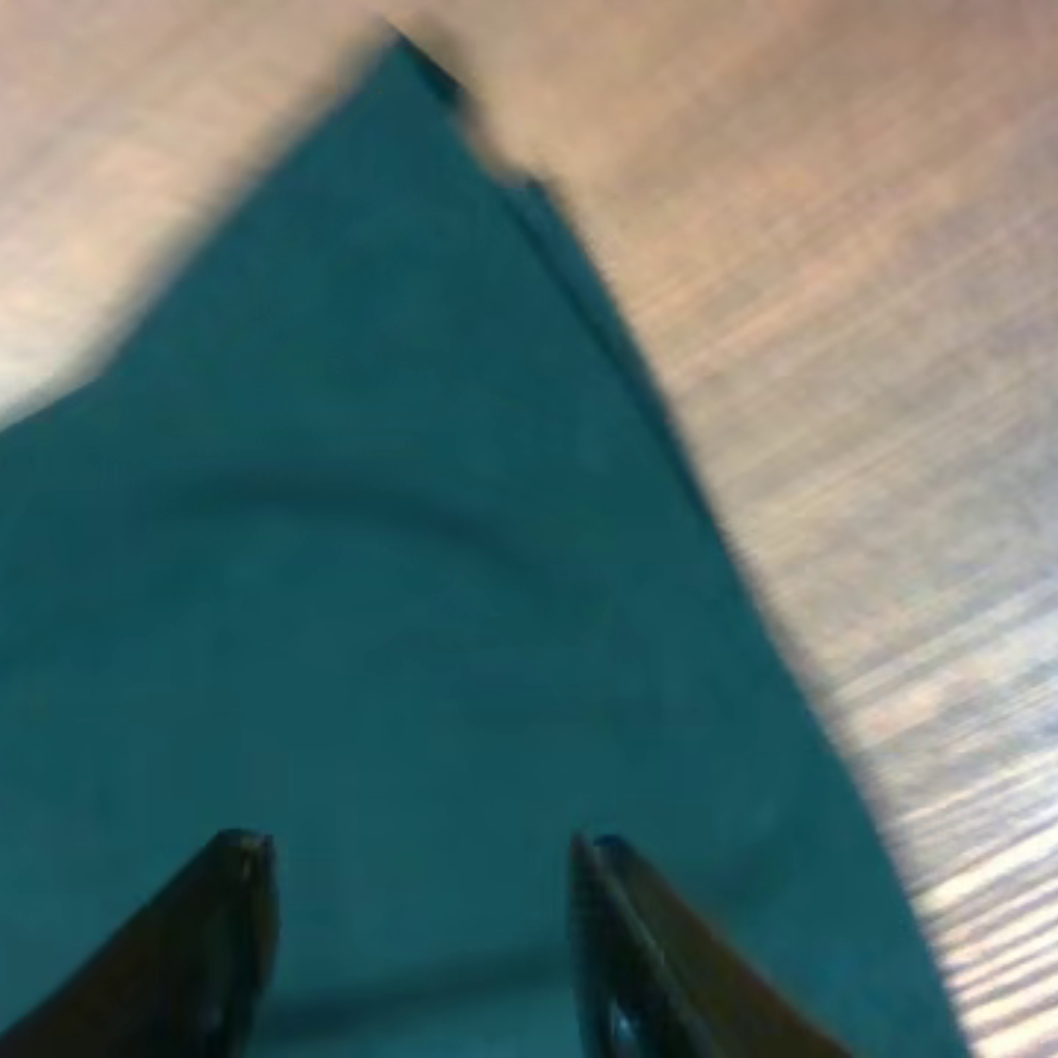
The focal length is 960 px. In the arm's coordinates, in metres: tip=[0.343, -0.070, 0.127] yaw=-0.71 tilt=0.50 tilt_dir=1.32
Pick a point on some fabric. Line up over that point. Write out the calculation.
Fabric: pixel (315, 601)
Where the gripper would land: (555, 686)
Gap right in the image: about -0.060 m
Gap up in the image: about 0.019 m
Image right, in the arm's axes = (cos(yaw), sin(yaw)) = (cos(-0.71), sin(-0.71)) = (0.758, -0.652)
Image up, in the arm's axes = (-sin(yaw), cos(yaw)) = (0.652, 0.758)
Move = gap right * image right + gap up * image up = -0.060 * (0.758, -0.652) + 0.019 * (0.652, 0.758) = (-0.033, 0.054) m
Goal = tip + move = (0.343, -0.070) + (-0.033, 0.054) = (0.310, -0.016) m
Distance to move = sqrt((-0.033)^2 + 0.054^2) = 0.063 m
Lined up already (within 0.02 m)? 0.063 >= 0.02, so no
